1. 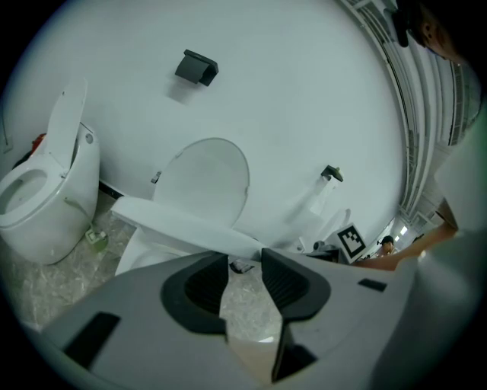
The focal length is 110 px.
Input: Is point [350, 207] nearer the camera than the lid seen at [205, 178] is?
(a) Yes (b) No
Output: (b)
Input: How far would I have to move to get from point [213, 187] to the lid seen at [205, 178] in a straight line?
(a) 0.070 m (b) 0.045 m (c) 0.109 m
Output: (b)
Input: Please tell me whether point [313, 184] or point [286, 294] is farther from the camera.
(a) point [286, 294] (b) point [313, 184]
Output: (b)
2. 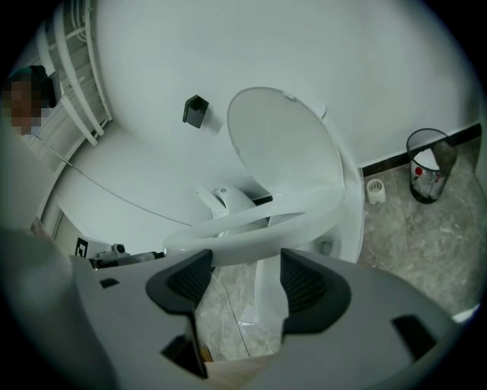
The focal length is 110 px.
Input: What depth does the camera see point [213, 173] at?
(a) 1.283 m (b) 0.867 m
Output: (a)
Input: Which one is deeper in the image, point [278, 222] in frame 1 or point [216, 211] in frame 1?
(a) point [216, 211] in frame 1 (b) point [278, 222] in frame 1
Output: (b)
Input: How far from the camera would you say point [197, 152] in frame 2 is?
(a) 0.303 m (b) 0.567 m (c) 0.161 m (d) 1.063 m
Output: (d)
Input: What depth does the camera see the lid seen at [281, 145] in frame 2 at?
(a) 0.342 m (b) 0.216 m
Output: (a)
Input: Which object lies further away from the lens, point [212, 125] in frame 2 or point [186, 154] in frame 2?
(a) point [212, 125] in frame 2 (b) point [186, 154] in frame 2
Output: (b)
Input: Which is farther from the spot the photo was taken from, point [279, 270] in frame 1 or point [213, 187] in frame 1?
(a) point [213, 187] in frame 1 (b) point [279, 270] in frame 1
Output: (a)
